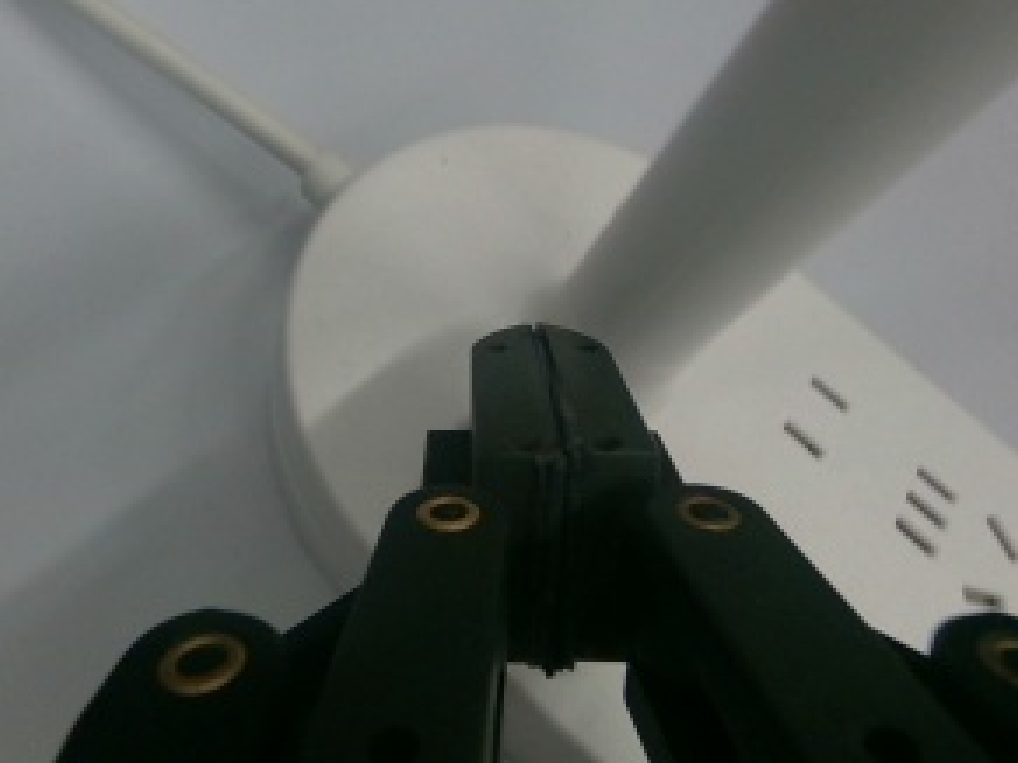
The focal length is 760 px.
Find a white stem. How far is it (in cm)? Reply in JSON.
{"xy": [918, 12], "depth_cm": 6.1}
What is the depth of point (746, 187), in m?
0.08
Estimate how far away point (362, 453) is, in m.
0.11
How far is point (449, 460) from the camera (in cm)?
8.6
